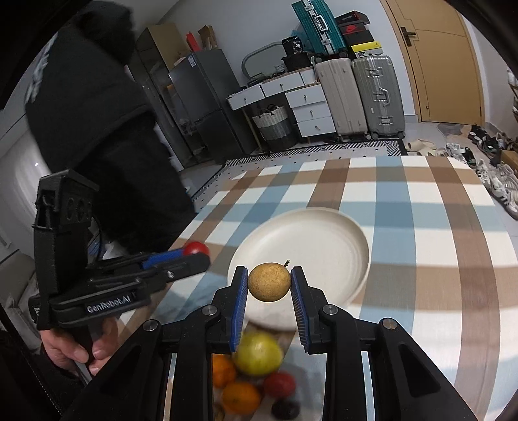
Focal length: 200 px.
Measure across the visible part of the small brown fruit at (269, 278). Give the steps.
Actual size ≈ 2.5 cm
Opposite edges: (269, 262), (269, 301)
Size in the image = 301 - 262 = 39 px
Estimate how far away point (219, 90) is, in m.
1.89
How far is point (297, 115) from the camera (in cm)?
172.3
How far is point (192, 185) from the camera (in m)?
2.49
